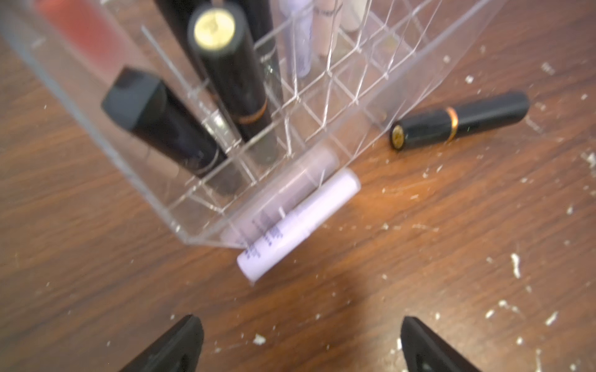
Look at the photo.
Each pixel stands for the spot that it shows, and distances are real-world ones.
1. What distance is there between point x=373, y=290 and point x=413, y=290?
Best guess: 2.4 cm.
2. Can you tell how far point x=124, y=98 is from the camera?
Estimated at 6.4 cm.
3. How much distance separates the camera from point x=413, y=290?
12.7 cm from the camera.
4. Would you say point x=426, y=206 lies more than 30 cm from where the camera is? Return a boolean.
false
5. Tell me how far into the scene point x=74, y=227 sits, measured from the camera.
Point x=74, y=227 sits about 13.9 cm away.
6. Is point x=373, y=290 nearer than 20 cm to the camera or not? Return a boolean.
true
